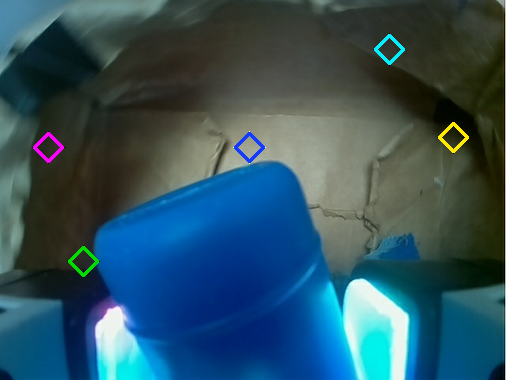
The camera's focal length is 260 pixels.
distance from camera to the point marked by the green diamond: 19 centimeters
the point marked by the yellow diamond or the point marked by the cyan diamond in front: the point marked by the cyan diamond
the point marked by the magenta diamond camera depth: 15 centimeters
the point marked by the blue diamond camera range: 18 centimeters
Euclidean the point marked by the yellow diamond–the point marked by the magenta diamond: 26 centimeters
